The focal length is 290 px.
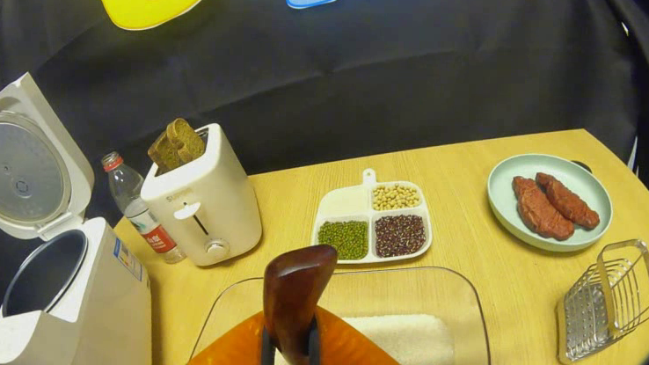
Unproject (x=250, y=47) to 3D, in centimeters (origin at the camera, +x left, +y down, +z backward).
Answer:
(14.0, -31.5, -49.8)

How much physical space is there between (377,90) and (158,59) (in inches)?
18.89

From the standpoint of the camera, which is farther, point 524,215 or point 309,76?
point 309,76

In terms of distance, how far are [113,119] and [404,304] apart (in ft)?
2.45

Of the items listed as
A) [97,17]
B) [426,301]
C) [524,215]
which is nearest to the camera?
[426,301]

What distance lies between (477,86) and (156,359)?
2.603ft

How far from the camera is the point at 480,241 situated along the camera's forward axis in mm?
308

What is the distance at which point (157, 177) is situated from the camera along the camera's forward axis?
32.8 centimetres

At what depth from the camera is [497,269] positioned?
267 millimetres

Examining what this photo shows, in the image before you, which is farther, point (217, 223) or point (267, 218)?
point (267, 218)

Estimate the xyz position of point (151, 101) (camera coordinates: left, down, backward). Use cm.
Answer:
(39.0, -22.0, -53.8)

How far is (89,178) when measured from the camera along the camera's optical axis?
0.28 meters

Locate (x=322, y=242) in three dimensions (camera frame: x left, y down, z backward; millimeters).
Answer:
(2, 90, -370)

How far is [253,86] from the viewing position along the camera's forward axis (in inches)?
21.56

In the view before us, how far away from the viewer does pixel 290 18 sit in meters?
0.47

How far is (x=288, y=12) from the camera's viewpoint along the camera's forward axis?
46.2 centimetres

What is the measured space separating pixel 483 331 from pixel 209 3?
72.9cm

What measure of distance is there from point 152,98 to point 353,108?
0.46 metres

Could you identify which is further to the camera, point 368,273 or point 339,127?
point 339,127

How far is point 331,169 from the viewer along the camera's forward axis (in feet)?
1.76

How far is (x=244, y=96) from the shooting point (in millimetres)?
557

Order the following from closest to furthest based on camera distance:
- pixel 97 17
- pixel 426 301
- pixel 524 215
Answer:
pixel 426 301 < pixel 524 215 < pixel 97 17
